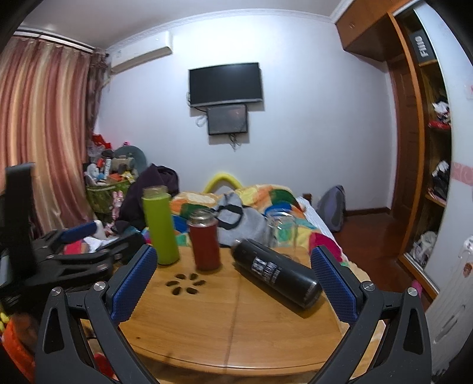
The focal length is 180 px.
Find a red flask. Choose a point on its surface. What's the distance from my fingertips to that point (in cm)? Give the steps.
Where the fingertips would meet: pixel (233, 246), depth ≈ 12.9 cm
Red flask: pixel (204, 241), depth ≈ 35.8 cm
Ahead = object depth − fingertip depth = 35.8 − 12.9 = 22.9 cm
Right of the fingertips ≈ -5.7 cm
Down from the fingertips ≈ 5.5 cm
Straight-line distance = √(ahead² + right² + down²) = √(22.9² + (-5.7)² + 5.5²) = 24.2 cm
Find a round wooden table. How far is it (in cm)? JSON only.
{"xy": [236, 334], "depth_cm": 20.9}
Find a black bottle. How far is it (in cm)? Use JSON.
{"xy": [276, 273], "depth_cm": 27.6}
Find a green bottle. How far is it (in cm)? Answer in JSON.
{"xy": [161, 227], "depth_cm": 37.8}
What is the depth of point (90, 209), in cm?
159.5
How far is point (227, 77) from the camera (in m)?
1.559
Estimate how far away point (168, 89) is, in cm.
169.0
